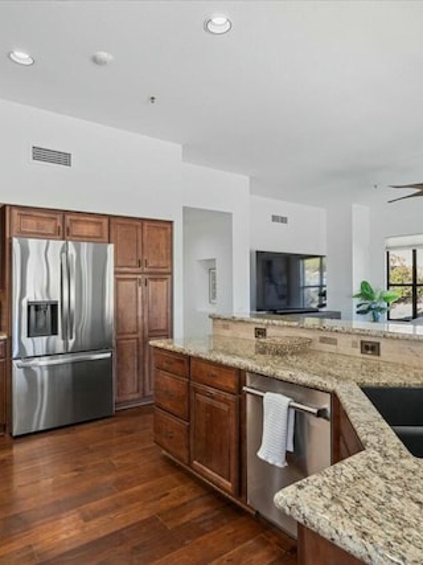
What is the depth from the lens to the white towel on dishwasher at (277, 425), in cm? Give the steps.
Opposite edges: (281, 394), (273, 465)
True size across the view ≈ 35.4 cm
Size in pixels = √((281 - 273)² + (465 - 394)²) = 71 px
Focal length ≈ 390 px
Distance = focal length × true size / size in pixels = 390 × 35.4 / 71 = 194.5 cm
